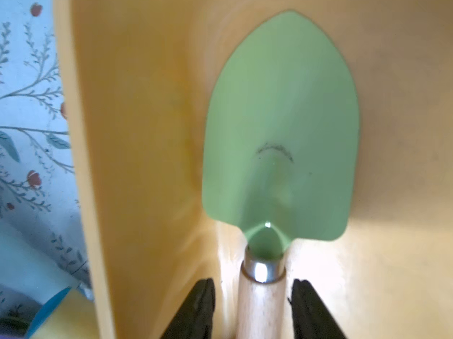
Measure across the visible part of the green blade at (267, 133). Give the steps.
Physical size ~ 6.9 cm
Edges: (206, 127), (357, 142)
Size in the image = sqrt((357 - 206)**2 + (142 - 127)**2) = 152 px
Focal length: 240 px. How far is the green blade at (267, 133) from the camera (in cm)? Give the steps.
Distance from the camera = focal length * physical size / size in the image = 240 * 6.9 / 152 = 10.9 cm
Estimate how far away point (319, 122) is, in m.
0.106
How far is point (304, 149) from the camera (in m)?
0.108
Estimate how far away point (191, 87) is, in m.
0.117
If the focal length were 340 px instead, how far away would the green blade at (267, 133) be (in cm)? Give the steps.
Distance from the camera = focal length * physical size / size in the image = 340 * 6.9 / 152 = 15.4 cm
